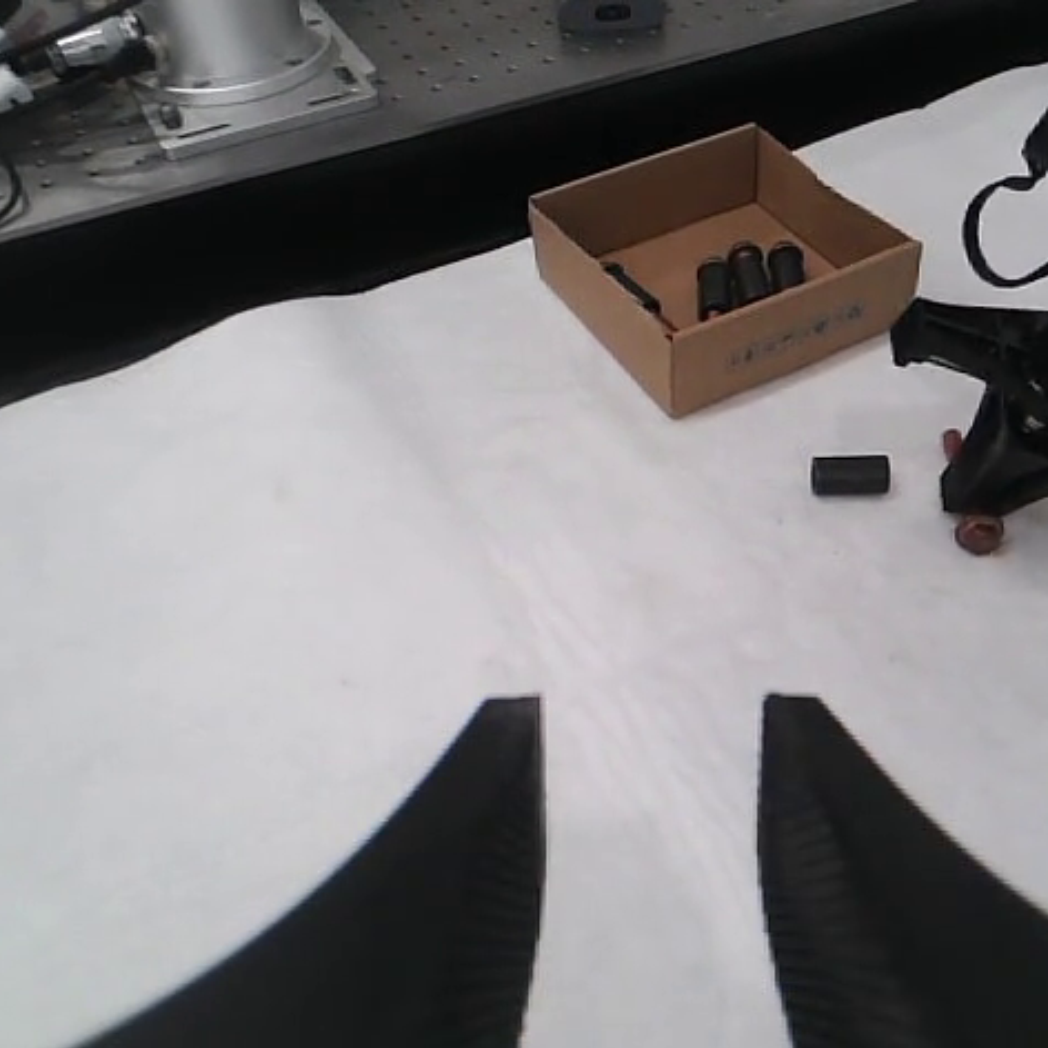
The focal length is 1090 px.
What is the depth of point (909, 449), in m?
0.508
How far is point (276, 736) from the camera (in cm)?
40.8
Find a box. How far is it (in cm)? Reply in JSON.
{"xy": [664, 212], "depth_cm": 62.0}
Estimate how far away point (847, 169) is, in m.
0.675
